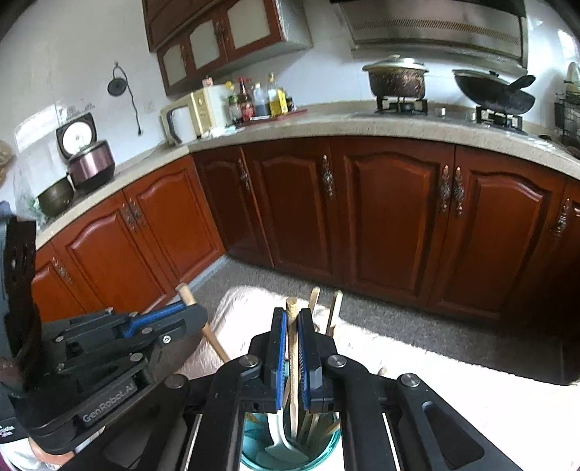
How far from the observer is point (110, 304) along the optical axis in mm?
894

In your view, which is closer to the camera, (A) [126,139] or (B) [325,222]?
(B) [325,222]

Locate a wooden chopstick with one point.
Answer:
(293, 350)

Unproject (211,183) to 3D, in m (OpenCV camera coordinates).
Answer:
(-0.413, -0.282, 1.202)

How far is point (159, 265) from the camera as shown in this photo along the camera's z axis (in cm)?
112.8

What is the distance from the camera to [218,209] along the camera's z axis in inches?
51.51

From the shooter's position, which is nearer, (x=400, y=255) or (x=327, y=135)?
(x=327, y=135)

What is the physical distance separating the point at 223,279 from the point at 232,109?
40.13 inches

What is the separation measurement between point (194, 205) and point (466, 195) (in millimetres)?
1264

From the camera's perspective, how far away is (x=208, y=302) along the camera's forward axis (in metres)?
1.259

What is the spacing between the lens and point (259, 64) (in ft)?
4.064

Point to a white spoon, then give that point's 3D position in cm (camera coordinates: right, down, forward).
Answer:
(280, 437), at (-0.9, 19.5, 17.1)

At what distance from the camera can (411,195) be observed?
0.680 m

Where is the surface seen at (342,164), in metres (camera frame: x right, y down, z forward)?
(0.174, -0.240, 0.765)

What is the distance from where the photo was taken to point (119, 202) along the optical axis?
891 mm

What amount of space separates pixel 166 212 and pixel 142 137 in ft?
2.449

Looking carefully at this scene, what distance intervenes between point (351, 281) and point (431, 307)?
0.381 metres

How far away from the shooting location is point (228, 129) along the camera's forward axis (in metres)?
1.071
